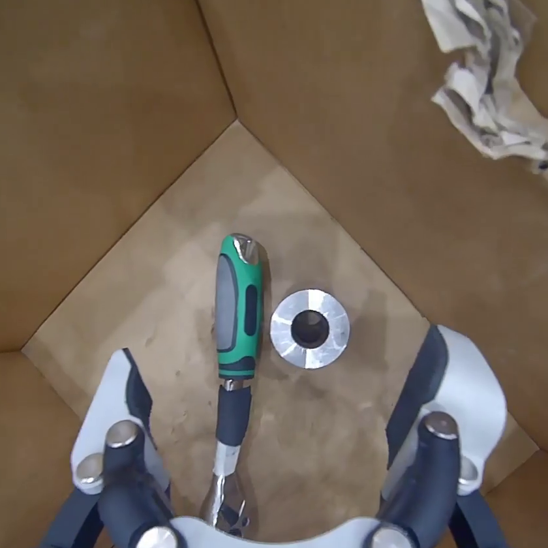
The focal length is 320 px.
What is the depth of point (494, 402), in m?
0.081
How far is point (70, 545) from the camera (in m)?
0.071
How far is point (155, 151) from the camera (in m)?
0.174
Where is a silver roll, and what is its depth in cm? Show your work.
Pixel: (308, 325)
Edge pixels: (281, 301), (337, 357)
Apparent size = sqrt((337 - 281)^2 + (357 - 301)^2) = 79 px
Real size: about 4.9 cm
Distance = focal length * real size / apparent size = 320 * 4.9 / 79 = 19.8 cm
